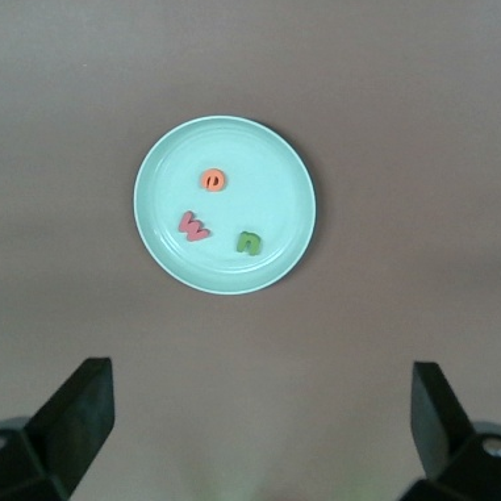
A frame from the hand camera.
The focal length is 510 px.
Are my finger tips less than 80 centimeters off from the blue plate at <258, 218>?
yes
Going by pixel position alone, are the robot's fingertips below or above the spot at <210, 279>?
below
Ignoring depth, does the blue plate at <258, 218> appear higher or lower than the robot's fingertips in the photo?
higher
